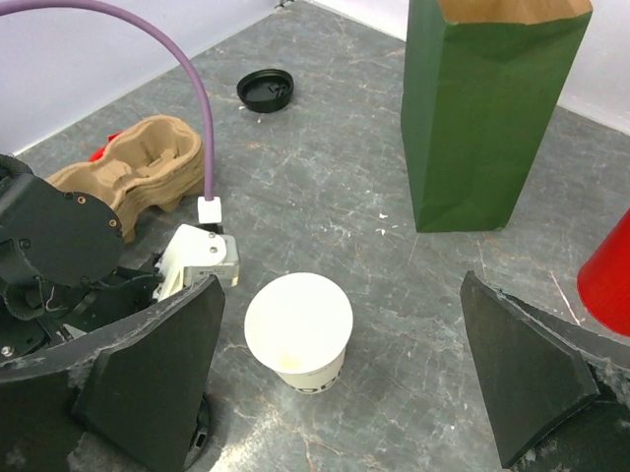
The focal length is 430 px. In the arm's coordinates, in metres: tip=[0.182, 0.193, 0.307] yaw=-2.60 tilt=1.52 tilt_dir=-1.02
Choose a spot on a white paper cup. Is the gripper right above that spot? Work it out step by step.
White paper cup: at (299, 314)
Going straight down, the gripper lands at: (356, 448)
Error right in the picture ≈ -0.045 m
Error up in the picture ≈ 0.086 m
Picture right, in the arm's axes = (cos(yaw), sin(yaw)) = (cos(-2.60), sin(-2.60)) = (-0.857, -0.516)
Picture up, in the arm's axes = (-sin(yaw), cos(yaw)) = (0.516, -0.857)
Move = error right · picture right + error up · picture up = -0.045 · (-0.857, -0.516) + 0.086 · (0.516, -0.857) = (0.083, -0.050) m
Target = tip + move = (0.182, 0.193) + (0.083, -0.050) = (0.265, 0.143) m
Length of the move = √(0.083² + (-0.050)²) = 0.097 m
Lined up (within 0.02 m)? 0.097 ≥ 0.02, so no
